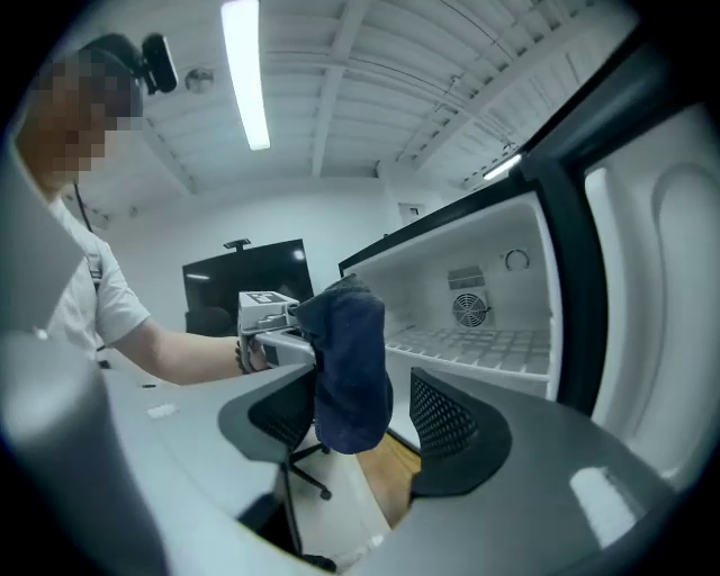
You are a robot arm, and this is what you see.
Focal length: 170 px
Tell which is farther away: point 284,245 or the cloth near 349,361. Use a full sentence.
Answer:
Out of point 284,245 and the cloth near 349,361, the one further from the camera is point 284,245.
Please report the distance between the lens and point 222,241. [metres] Use a full sentence.
Answer:
Relative to the camera, point 222,241 sits at a depth of 1.62 m.
Tell me the distance from the viewpoint to point 407,182. [metres] Use a full sentence.
Answer:
The camera is separated from point 407,182 by 2.31 m.
How long would a straight line from point 321,214 to the cloth near 349,361 be in metres? Use a full sentence.
Answer:
The distance separating point 321,214 and the cloth near 349,361 is roughly 2.22 m.
How far back is point 321,214 relative to point 412,275, as seen by the camera in metres? Use a full sentence.
Answer:
The difference in camera distance, point 321,214 minus point 412,275, is 1.53 m.
Say the depth of point 331,203. [metres] Use a full sentence.
Answer:
In this image, the depth of point 331,203 is roughly 2.08 m.
